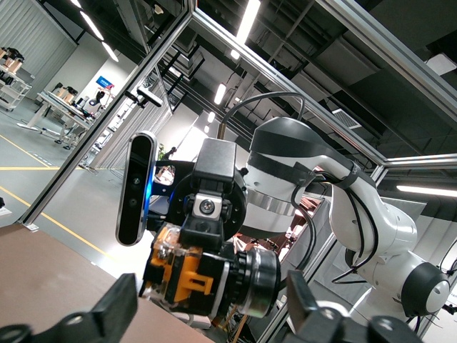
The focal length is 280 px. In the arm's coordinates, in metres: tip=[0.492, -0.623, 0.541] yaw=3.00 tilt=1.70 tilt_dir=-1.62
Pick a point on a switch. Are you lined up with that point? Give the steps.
Switch: pixel (187, 277)
Going straight down, the gripper lands at: (213, 279)
Gap right in the picture ≈ -0.014 m
Gap up in the picture ≈ -0.021 m
Picture right, in the arm's axes = (cos(yaw), sin(yaw)) = (cos(3.00), sin(3.00)) = (-0.990, 0.141)
Picture up, in the arm's axes = (-sin(yaw), cos(yaw)) = (-0.141, -0.990)
Move = gap right * picture right + gap up * picture up = -0.014 * (-0.990, 0.141) + (-0.021) * (-0.141, -0.990) = (0.017, 0.019) m
Target = tip + move = (0.492, -0.623) + (0.017, 0.019) = (0.509, -0.604) m
Distance to move = sqrt(0.017^2 + 0.019^2) = 0.025 m
Lined up (within 0.02 m)? 0.025 >= 0.02, so no
